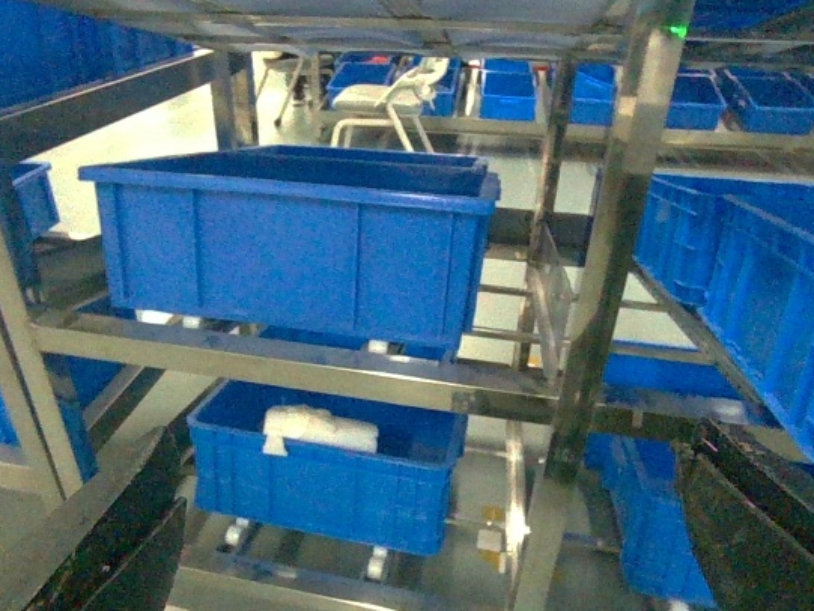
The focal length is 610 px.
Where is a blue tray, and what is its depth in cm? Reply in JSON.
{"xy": [265, 231], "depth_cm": 67.0}
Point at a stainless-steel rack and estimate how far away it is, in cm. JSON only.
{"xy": [605, 0], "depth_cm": 53.4}
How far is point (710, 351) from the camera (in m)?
0.785
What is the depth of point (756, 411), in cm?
60.4
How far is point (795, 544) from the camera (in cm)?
7.6
